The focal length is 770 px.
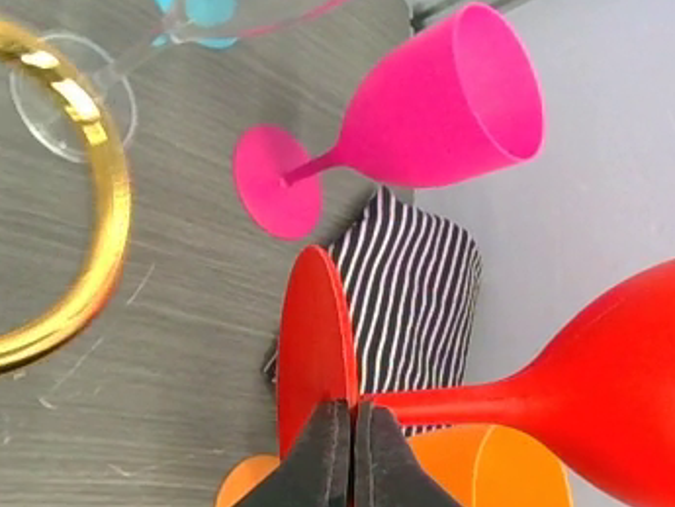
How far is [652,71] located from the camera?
1.851ft

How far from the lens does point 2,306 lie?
34.3 centimetres

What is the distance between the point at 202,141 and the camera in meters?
0.455

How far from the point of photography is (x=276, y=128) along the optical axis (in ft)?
1.653

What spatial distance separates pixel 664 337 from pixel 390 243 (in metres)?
0.343

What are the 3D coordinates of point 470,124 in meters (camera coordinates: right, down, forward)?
(0.062, -0.060, 0.364)

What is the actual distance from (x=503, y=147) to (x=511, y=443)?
161 millimetres

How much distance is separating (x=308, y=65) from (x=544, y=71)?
20.6cm

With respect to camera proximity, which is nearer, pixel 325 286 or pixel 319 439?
pixel 319 439

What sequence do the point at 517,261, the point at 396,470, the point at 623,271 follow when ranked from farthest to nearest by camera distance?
the point at 517,261 > the point at 623,271 > the point at 396,470

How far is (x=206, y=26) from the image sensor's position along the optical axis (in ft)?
1.095

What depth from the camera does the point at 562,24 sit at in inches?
24.84

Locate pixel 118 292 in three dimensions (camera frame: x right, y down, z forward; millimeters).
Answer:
(-110, 20, 388)

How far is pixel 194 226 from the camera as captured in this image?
17.14 inches

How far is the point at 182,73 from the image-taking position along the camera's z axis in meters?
0.458

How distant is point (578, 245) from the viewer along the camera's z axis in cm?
56.6

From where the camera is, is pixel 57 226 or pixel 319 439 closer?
pixel 319 439

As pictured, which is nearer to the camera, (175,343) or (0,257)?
(0,257)

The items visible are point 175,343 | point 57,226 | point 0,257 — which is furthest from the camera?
point 175,343

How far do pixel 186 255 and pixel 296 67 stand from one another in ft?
0.579

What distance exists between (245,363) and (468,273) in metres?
0.205

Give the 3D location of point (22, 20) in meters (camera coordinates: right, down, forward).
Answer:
(-0.153, -0.112, 0.389)

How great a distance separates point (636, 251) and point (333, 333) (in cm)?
43.5
